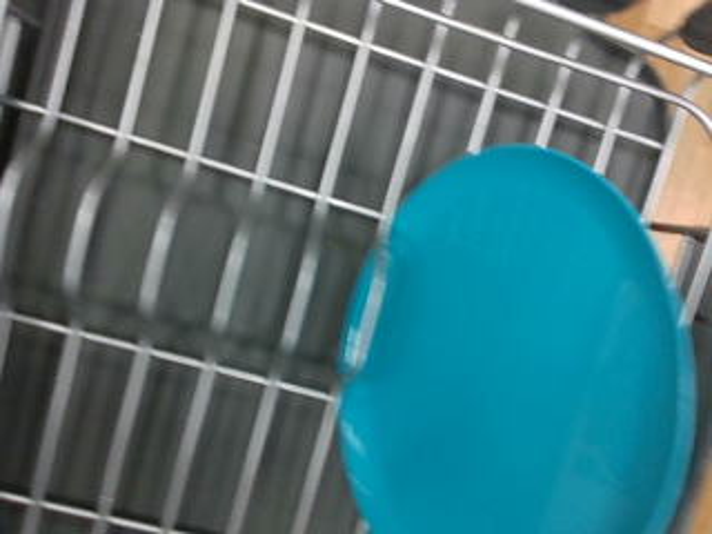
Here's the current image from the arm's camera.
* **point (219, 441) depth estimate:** 13.5 in.
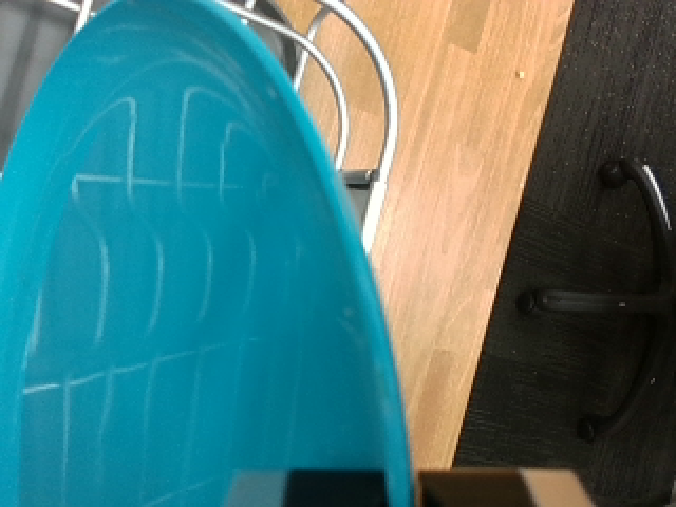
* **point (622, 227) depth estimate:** 57.8 in.
